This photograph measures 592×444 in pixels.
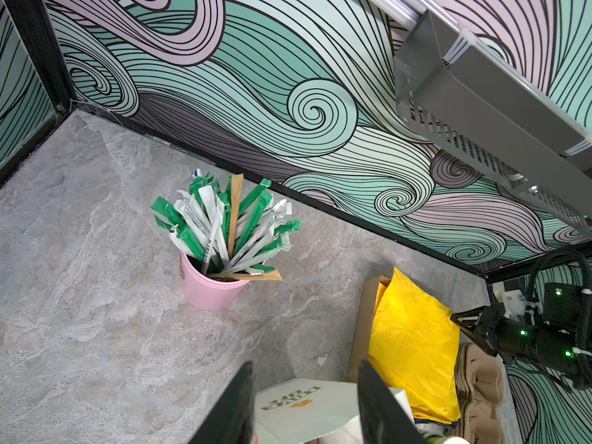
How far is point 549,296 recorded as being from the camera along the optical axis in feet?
1.21

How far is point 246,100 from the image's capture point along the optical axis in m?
0.47

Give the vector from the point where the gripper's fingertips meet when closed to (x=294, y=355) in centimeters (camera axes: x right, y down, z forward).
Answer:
(-0.6, 17.3, 35.1)

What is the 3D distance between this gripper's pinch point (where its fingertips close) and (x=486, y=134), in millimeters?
302

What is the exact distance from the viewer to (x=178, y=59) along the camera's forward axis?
43.2 centimetres

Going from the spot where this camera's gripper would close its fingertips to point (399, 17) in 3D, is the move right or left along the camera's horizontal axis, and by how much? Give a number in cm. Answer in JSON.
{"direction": "right", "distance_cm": 12.1}

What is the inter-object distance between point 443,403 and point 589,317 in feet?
0.92

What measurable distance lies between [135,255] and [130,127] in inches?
10.46

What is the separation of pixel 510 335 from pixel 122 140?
776mm

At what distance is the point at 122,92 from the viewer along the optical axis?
49.5 cm

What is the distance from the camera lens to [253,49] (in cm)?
40.1

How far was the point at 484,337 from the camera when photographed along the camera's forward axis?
43.8 cm

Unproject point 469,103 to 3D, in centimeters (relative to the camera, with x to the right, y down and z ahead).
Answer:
(17.6, -11.2, 24.6)

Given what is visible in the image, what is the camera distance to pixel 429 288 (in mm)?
646

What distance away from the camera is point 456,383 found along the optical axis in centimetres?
52.0

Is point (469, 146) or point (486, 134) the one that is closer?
point (486, 134)

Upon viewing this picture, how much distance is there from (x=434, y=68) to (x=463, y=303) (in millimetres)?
654

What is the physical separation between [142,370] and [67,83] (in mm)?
497

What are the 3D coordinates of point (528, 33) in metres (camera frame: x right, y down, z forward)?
(0.299, -0.227, 0.311)

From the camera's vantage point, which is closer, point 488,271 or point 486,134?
point 486,134

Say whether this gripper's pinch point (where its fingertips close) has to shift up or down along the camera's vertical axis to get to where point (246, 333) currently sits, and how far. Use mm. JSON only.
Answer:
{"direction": "down", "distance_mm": 128}

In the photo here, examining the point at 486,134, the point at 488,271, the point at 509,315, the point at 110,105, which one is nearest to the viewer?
the point at 486,134

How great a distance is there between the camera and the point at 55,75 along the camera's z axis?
0.46 meters

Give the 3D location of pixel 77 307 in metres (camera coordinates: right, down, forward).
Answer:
(-0.307, 0.113, 0.362)

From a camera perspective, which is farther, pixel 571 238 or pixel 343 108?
pixel 571 238

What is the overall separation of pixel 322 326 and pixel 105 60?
1.955 feet

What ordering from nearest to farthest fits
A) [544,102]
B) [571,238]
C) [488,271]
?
1. [544,102]
2. [571,238]
3. [488,271]
